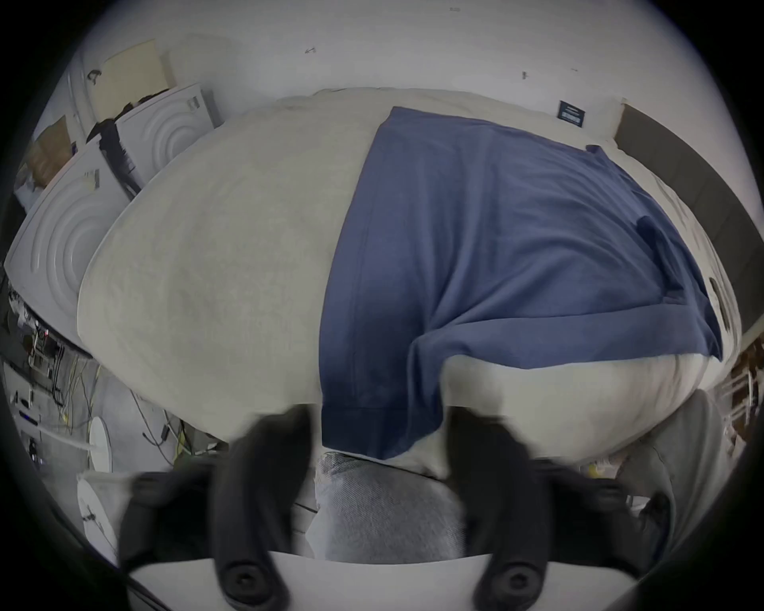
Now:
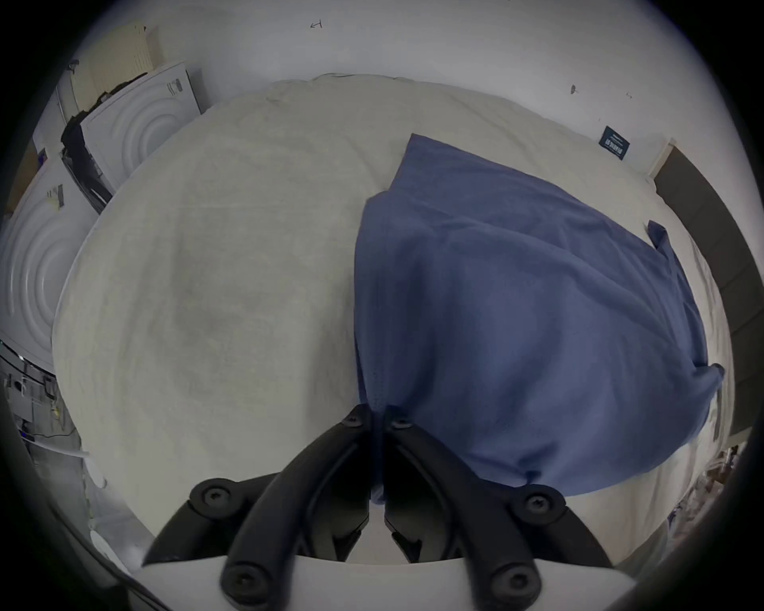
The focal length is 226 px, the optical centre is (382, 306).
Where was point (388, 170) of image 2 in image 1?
[385, 119]
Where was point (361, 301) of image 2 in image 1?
[380, 146]
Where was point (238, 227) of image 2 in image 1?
[302, 141]
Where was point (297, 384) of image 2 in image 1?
[350, 168]
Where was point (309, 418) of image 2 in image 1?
[357, 175]
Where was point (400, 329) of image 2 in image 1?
[401, 151]
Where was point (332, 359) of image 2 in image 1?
[368, 160]
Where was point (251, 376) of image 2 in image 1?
[322, 171]
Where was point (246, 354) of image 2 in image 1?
[318, 166]
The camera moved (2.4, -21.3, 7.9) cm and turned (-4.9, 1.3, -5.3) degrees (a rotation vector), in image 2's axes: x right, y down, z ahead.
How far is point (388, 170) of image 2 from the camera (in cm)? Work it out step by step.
In image 1: (385, 119)
Lens distortion: too large to triangulate
Estimated depth ≈ 19.7 cm
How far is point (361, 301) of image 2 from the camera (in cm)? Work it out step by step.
In image 1: (380, 146)
Lens distortion: too large to triangulate
Estimated depth ≈ 13.8 cm
